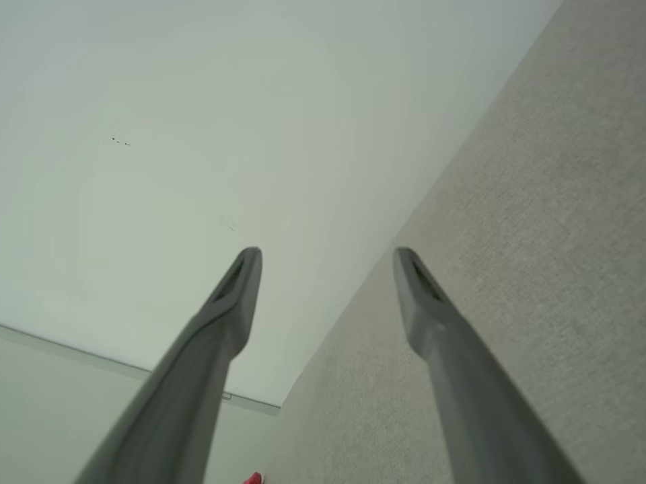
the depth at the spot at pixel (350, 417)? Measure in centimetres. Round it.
37 cm
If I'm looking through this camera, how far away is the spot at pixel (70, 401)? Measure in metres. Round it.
0.91 m
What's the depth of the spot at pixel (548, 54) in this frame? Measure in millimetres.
294 mm
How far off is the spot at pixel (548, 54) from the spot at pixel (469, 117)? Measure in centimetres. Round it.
26 cm
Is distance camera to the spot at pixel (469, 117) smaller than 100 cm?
Yes
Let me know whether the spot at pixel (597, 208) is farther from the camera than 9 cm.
Yes
